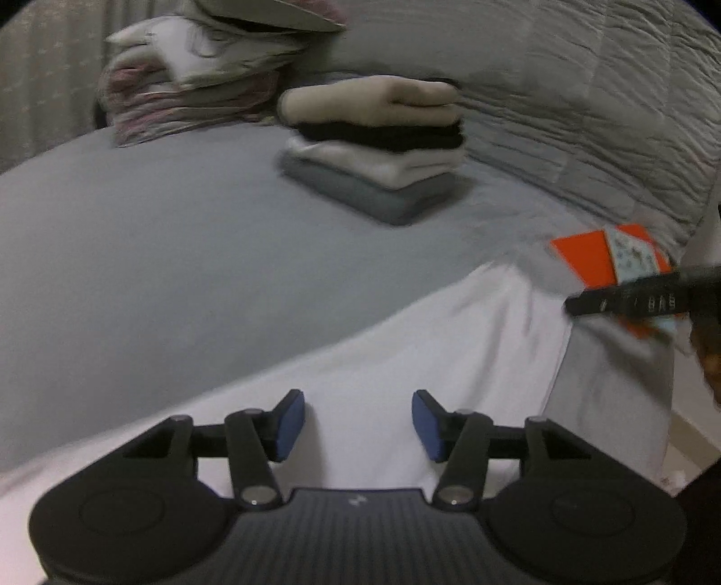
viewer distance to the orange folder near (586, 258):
32 centimeters
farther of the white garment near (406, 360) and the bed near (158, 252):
the bed
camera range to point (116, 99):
53 centimeters
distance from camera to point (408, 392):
17 centimeters
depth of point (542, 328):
22 centimeters
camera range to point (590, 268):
31 centimeters
